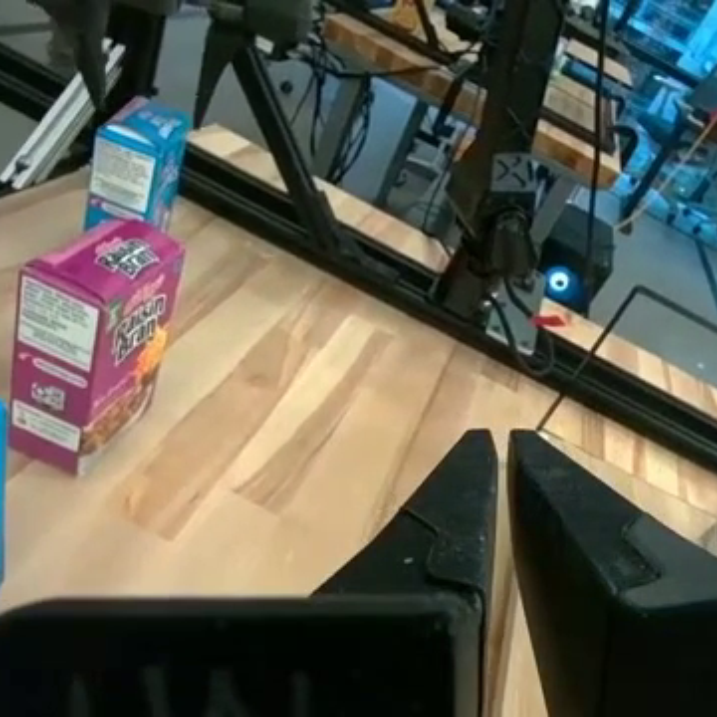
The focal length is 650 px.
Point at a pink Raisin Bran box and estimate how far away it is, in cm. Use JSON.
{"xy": [100, 287], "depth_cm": 29.6}
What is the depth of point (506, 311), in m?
0.66
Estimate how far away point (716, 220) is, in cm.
423.0
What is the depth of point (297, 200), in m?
0.60
